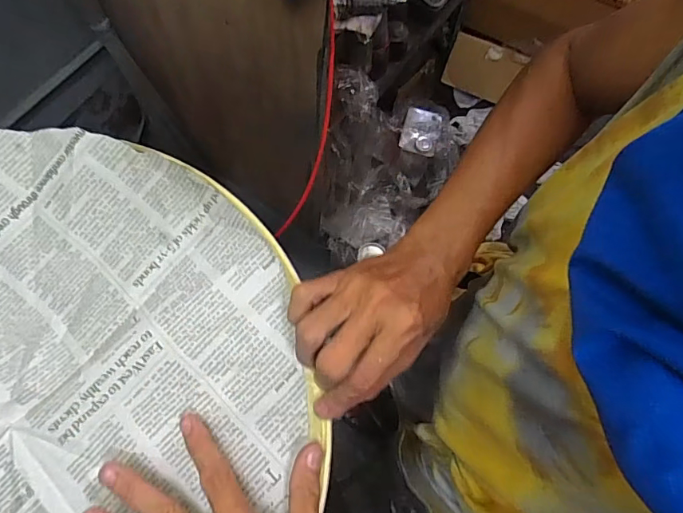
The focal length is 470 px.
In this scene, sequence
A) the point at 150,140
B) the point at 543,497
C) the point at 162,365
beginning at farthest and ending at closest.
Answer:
the point at 150,140 → the point at 162,365 → the point at 543,497

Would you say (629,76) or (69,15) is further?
(69,15)

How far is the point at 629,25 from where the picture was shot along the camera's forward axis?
1.117ft

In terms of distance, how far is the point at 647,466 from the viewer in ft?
0.643

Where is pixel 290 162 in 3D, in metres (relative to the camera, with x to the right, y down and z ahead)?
(-0.116, -0.216, 1.076)

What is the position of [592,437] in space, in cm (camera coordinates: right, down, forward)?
(13.7, 9.9, 26.3)

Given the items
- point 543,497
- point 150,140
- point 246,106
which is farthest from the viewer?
point 150,140

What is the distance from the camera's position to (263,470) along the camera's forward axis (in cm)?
33.4

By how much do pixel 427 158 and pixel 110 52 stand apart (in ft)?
2.783

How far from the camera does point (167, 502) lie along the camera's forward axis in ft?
1.003

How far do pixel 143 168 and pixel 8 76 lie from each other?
2.831ft

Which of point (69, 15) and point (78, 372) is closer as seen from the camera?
point (78, 372)

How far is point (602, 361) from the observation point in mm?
220

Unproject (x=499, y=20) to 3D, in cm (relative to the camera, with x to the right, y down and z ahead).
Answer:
(46.6, -69.6, 137.1)

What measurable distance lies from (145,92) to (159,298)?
3.436 ft

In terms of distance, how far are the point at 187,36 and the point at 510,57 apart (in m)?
1.014

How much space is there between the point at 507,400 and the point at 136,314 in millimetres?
290

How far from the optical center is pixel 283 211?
1316 mm

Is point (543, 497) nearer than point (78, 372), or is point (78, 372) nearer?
point (543, 497)

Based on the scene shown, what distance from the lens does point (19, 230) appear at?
38.8 cm

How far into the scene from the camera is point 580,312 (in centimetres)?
23.4

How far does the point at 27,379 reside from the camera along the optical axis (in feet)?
1.209

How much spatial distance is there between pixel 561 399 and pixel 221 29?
82.1 cm
